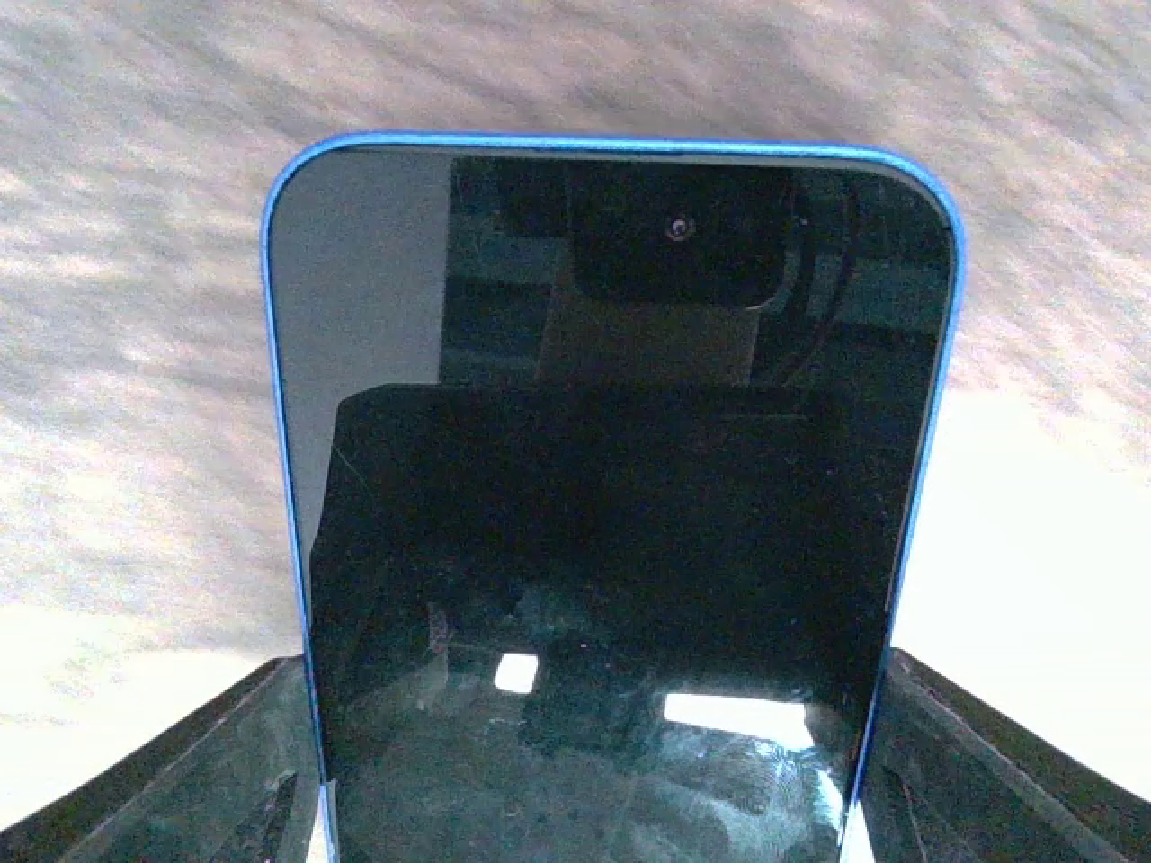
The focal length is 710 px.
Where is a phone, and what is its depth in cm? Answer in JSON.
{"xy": [608, 385], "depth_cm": 7.5}
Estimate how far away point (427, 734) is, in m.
0.087
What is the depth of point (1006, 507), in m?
0.096
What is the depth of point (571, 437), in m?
0.077
